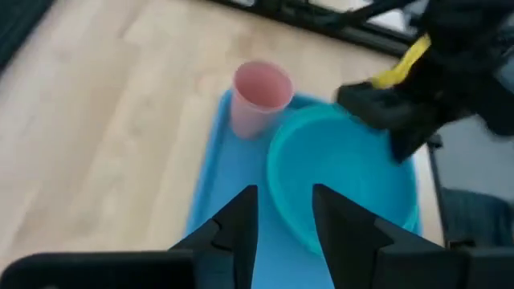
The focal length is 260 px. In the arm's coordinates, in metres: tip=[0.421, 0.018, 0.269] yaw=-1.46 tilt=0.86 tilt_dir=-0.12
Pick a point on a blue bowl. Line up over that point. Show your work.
Blue bowl: at (327, 152)
Where the gripper would land: (214, 252)
Offset right in the picture ≈ 0.173 m
Offset up in the picture ≈ 0.160 m
Picture right, in the arm's axes = (cos(yaw), sin(yaw)) = (cos(-1.46), sin(-1.46)) = (0.111, -0.994)
Picture up, in the arm's axes = (-sin(yaw), cos(yaw)) = (0.994, 0.111)
Move = offset right × picture right + offset up × picture up = 0.173 × (0.111, -0.994) + 0.160 × (0.994, 0.111) = (0.178, -0.154) m
Goal = tip + move = (0.421, 0.018) + (0.178, -0.154) = (0.599, -0.136) m
Distance to move = √(0.178² + (-0.154)²) = 0.235 m
Lined up to begin with (within 0.02 m)? 0.235 ≥ 0.02, so no
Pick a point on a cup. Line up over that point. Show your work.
Cup: at (263, 91)
Where the gripper would land: (214, 252)
Offset right in the picture ≈ 0.045 m
Offset up in the picture ≈ 0.214 m
Picture right, in the arm's axes = (cos(yaw), sin(yaw)) = (cos(-1.46), sin(-1.46)) = (0.111, -0.994)
Picture up, in the arm's axes = (-sin(yaw), cos(yaw)) = (0.994, 0.111)
Move = offset right × picture right + offset up × picture up = 0.045 × (0.111, -0.994) + 0.214 × (0.994, 0.111) = (0.218, -0.021) m
Goal = tip + move = (0.421, 0.018) + (0.218, -0.021) = (0.639, -0.003) m
Distance to move = √(0.218² + (-0.021)²) = 0.219 m
Lined up to begin with (within 0.02 m)? 0.219 ≥ 0.02, so no
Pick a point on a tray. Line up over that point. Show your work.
Tray: at (290, 267)
Where the gripper would land: (214, 252)
Offset right in the picture ≈ 0.107 m
Offset up in the picture ≈ -0.017 m
Picture right, in the arm's axes = (cos(yaw), sin(yaw)) = (cos(-1.46), sin(-1.46)) = (0.111, -0.994)
Picture up, in the arm's axes = (-sin(yaw), cos(yaw)) = (0.994, 0.111)
Move = offset right × picture right + offset up × picture up = 0.107 × (0.111, -0.994) + (-0.017) × (0.994, 0.111) = (-0.005, -0.108) m
Goal = tip + move = (0.421, 0.018) + (-0.005, -0.108) = (0.416, -0.090) m
Distance to move = √((-0.005)² + (-0.108)²) = 0.108 m
Lined up to begin with (within 0.02 m)? 0.108 ≥ 0.02, so no
